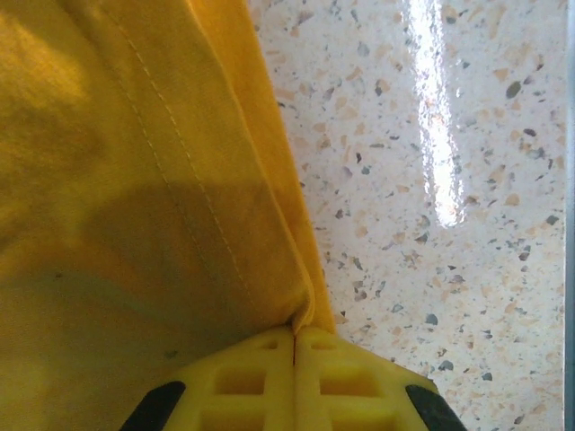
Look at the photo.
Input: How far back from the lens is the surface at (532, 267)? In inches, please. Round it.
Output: 3
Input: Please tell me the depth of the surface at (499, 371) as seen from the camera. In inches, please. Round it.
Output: 4
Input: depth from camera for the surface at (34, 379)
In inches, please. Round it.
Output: 4
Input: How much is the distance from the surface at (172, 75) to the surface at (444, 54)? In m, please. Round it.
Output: 0.06
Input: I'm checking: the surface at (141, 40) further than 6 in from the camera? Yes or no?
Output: no
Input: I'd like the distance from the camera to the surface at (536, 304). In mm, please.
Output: 90
